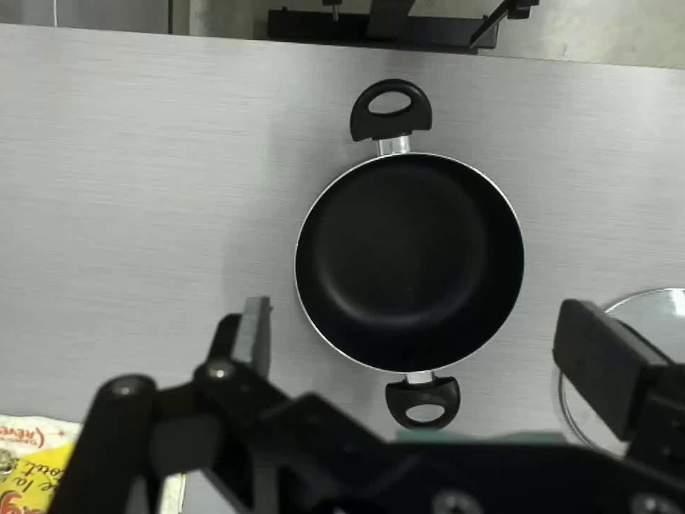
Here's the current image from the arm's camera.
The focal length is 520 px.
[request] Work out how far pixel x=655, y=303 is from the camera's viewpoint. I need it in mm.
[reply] 677 mm
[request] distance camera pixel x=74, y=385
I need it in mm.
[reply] 728 mm
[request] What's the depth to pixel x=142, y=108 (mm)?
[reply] 638 mm
